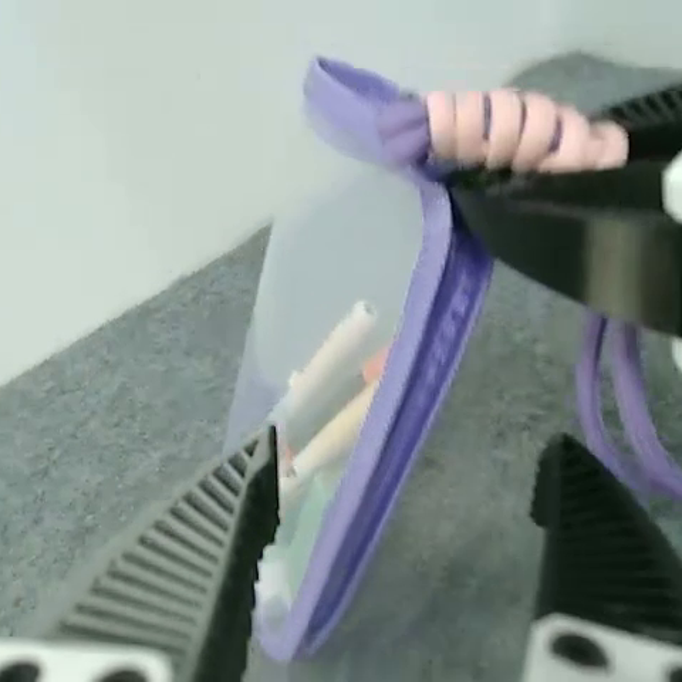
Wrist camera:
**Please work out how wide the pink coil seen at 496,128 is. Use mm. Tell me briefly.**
The span of the pink coil seen at 496,128 from edge to edge is 18 millimeters.

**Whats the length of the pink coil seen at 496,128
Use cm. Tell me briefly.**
At its longest, the pink coil seen at 496,128 measures roughly 4.2 centimeters.

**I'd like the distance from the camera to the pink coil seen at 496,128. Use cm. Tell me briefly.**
The pink coil seen at 496,128 is at a depth of 14.5 centimeters.

